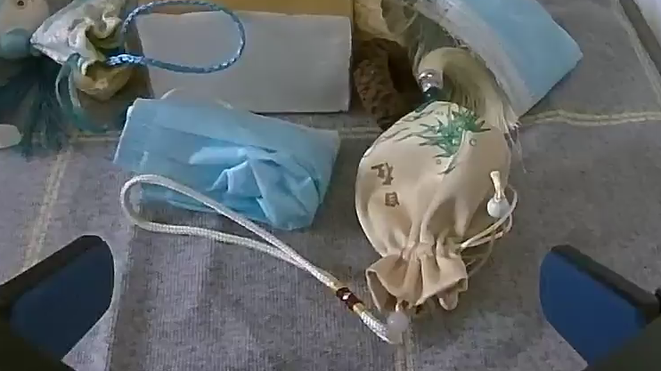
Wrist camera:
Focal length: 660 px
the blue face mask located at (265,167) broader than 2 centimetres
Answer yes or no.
yes

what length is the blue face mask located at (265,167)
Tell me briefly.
Around 8.6 centimetres, longest side.

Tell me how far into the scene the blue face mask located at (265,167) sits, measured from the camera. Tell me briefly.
Depth: 25.5 centimetres.

